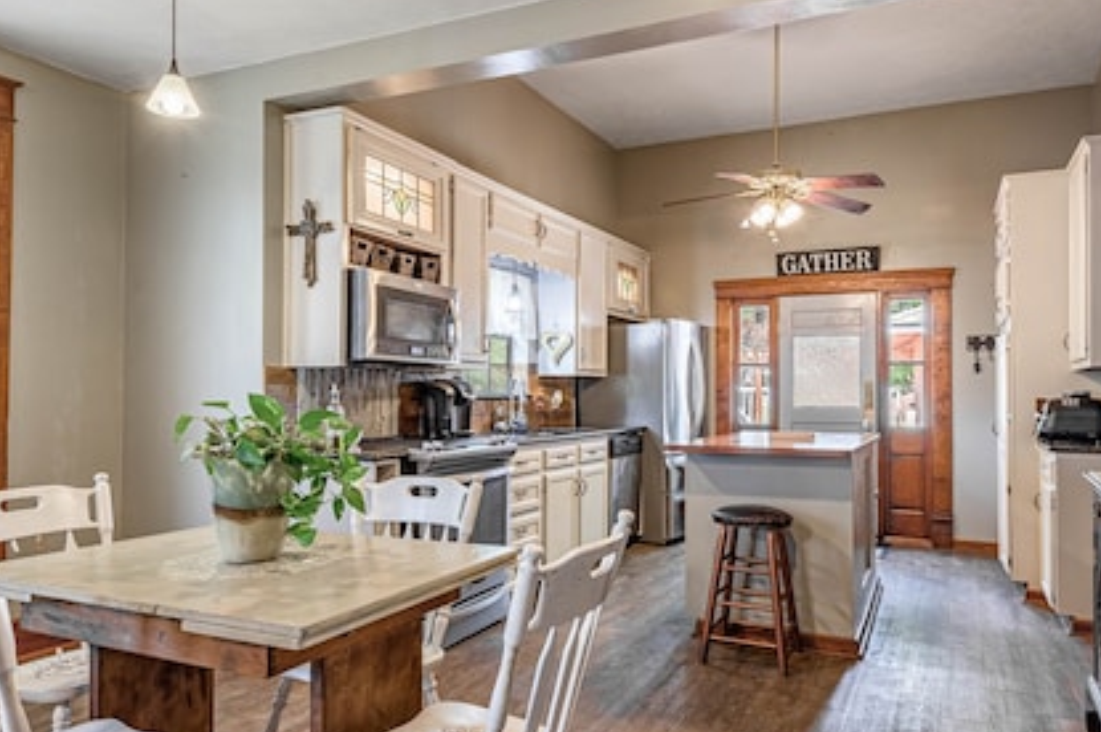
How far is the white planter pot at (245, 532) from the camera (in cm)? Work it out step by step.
Endpoints: (215, 533), (286, 533)
True size ≈ 16.6 cm
Size in pixels = 286 − 215 = 71 px
Focal length ≈ 790 px
Depth = focal length × true size / size in pixels = 790 × 16.6 / 71 = 184.7 cm
